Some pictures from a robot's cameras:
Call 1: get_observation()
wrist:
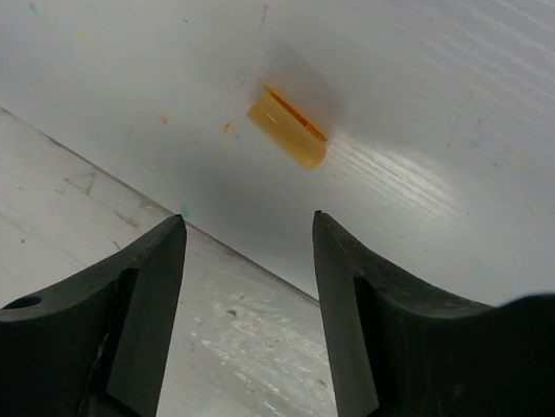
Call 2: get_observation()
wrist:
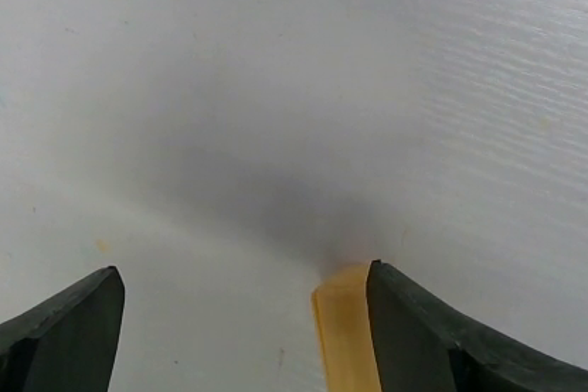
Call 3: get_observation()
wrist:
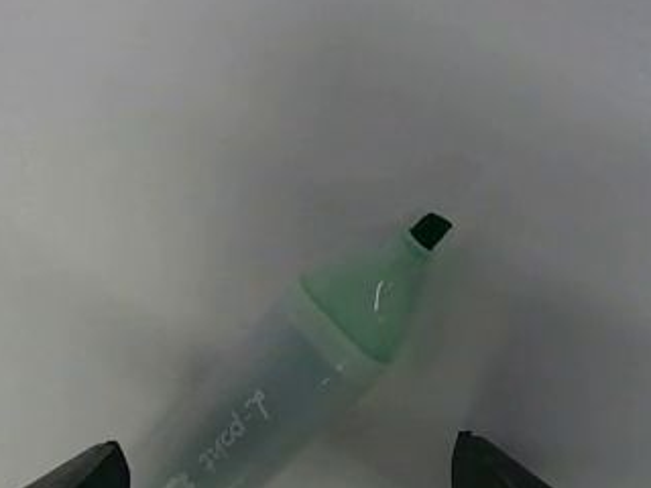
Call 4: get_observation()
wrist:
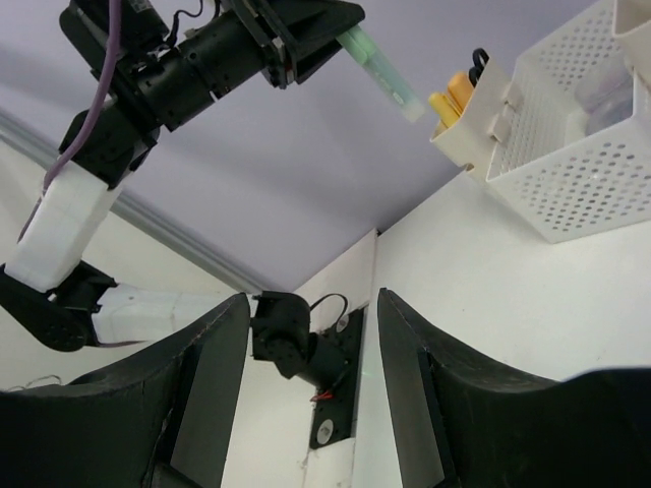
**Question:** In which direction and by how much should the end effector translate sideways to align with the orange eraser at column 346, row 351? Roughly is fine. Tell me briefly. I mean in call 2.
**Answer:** About 3 cm right, I think.

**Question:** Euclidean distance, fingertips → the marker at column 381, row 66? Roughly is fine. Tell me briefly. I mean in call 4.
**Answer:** My estimate: 29 cm.

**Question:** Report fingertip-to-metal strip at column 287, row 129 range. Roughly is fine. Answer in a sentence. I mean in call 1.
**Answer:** I'd put it at 6 cm.

